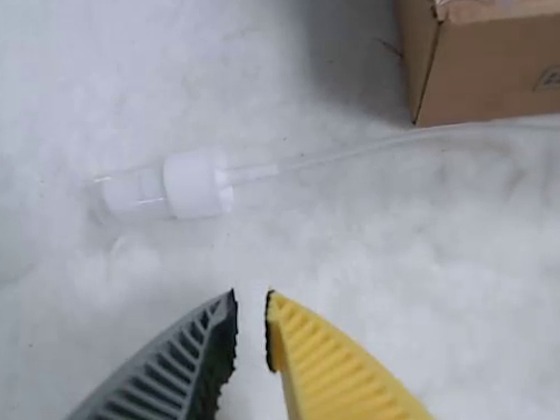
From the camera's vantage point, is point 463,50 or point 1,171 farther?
point 1,171

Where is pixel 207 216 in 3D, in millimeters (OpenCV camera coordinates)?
(-25, 2, 173)

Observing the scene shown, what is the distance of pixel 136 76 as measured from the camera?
0.199 metres

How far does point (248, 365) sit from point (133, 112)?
0.104m

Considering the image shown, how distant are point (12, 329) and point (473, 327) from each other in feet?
0.501

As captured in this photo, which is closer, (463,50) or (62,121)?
(463,50)

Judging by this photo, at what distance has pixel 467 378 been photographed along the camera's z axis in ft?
0.507

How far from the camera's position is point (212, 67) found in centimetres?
20.2

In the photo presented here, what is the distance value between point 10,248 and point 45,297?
1.03 inches

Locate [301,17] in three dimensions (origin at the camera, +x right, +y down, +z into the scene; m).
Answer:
(0.009, -0.077, 0.202)

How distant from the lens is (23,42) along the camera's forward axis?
21.0 centimetres

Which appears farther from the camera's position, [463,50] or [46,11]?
[46,11]

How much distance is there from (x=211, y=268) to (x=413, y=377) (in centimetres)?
7.4

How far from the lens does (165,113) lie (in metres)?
0.196

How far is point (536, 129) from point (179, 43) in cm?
13.8

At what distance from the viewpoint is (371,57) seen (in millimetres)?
193

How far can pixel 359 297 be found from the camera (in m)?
0.166

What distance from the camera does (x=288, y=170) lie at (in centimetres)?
17.9

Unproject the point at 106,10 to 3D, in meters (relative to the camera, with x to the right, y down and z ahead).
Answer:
(-0.073, -0.084, 0.212)

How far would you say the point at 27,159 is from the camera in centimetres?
19.5

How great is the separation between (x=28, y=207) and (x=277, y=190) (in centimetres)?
9.3
